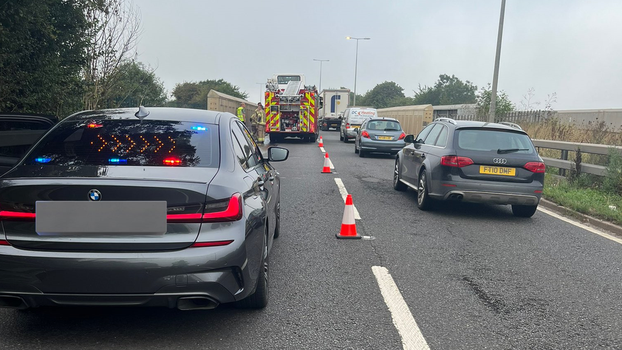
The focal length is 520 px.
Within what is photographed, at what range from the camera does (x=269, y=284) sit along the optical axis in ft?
15.7

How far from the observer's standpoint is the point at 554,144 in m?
12.0

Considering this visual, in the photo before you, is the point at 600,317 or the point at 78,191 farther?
the point at 600,317

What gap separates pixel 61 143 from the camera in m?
3.81

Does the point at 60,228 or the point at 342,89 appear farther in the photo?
the point at 342,89

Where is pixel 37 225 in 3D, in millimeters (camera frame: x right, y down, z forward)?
(-1650, 302, 3160)

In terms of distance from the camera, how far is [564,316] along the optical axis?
4.21m

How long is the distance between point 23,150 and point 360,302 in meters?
3.89

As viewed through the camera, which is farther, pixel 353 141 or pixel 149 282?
pixel 353 141

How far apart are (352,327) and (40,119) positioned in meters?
3.76

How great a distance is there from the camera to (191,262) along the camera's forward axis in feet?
10.6

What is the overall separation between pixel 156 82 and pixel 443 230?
21915mm

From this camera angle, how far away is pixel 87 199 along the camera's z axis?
3.17 metres

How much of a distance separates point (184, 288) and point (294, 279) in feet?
6.13

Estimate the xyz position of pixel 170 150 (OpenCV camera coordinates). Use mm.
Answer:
(-999, -171, 3740)

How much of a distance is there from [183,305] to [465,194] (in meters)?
5.58

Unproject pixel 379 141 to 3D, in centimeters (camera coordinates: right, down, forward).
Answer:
(250, -122, 1903)

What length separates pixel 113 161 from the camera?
3.53 metres

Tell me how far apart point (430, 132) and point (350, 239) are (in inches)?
148

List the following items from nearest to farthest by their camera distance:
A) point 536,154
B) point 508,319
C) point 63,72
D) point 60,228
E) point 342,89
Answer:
point 60,228 < point 508,319 < point 536,154 < point 63,72 < point 342,89

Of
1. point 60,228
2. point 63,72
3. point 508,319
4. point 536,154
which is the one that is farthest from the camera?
point 63,72

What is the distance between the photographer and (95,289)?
315 cm

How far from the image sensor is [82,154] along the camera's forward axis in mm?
3639
